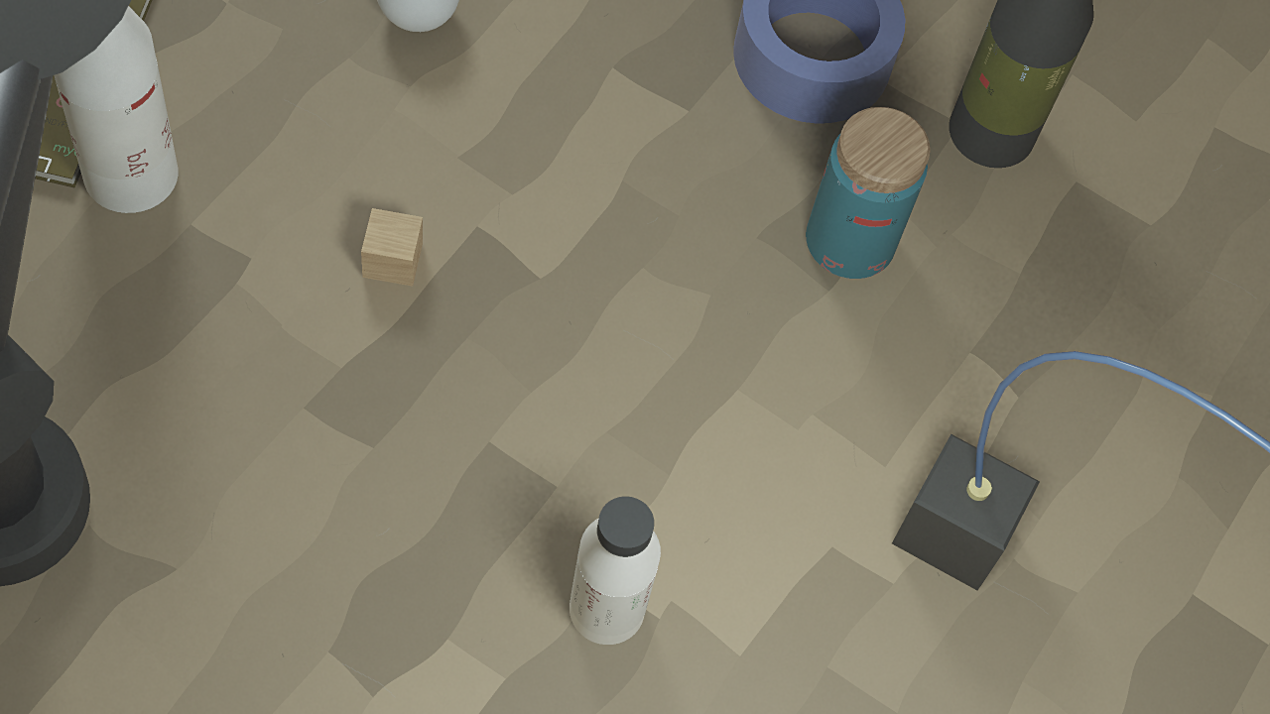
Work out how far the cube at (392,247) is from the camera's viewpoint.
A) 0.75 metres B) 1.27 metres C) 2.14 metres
B
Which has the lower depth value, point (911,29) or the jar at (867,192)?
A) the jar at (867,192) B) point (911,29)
A
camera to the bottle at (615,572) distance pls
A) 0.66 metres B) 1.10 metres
B
